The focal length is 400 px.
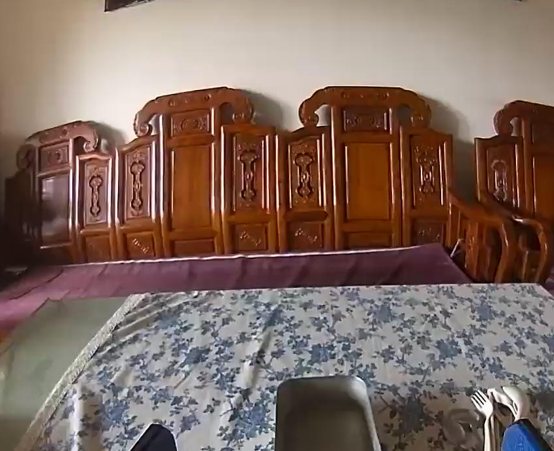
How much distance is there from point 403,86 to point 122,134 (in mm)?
1201

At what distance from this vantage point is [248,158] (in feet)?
5.23

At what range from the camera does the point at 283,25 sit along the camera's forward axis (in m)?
1.52

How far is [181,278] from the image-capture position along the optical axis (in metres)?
1.37

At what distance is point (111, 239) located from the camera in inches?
65.45

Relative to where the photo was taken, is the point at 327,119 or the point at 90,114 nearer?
the point at 327,119

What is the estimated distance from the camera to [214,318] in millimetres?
829

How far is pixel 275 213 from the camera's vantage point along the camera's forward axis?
1575mm

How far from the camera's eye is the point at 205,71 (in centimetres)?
159.9

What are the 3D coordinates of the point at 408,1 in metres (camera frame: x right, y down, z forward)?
(0.486, -0.960, 1.436)

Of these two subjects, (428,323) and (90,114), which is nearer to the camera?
(428,323)

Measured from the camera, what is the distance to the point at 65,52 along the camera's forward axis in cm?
162.6

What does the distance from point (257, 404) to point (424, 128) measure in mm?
1302

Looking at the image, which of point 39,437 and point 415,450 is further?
point 39,437

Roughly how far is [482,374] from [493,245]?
650mm

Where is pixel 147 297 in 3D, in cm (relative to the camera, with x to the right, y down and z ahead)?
(-32.7, 16.5, 96.1)

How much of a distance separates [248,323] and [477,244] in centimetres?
81.0

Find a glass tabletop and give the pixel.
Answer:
[12,385]

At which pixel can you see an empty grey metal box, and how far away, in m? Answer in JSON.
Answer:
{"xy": [328, 450], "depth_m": 0.445}
